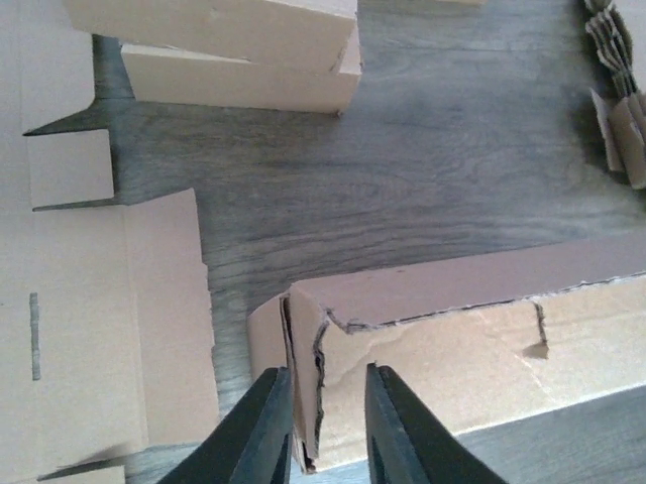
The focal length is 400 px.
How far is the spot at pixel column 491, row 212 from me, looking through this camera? 39.6 centimeters
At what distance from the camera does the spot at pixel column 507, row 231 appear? 39.5 centimeters
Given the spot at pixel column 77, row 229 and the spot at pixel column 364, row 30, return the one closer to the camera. the spot at pixel column 77, row 229
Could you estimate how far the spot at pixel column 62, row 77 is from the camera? 30.5 centimeters
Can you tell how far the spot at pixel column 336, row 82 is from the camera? 32.6 centimeters
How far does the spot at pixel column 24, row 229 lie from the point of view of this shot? 28.3 centimeters
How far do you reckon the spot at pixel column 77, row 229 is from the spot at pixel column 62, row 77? 12.2 centimeters
